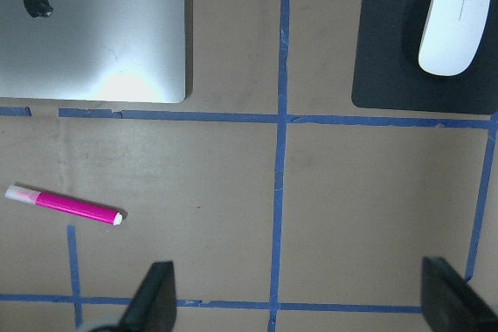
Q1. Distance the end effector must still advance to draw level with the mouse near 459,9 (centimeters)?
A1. 25.8 centimeters.

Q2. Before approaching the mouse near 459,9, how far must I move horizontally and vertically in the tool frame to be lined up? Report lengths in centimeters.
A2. 18.1 centimeters to the right, 14.9 centimeters up.

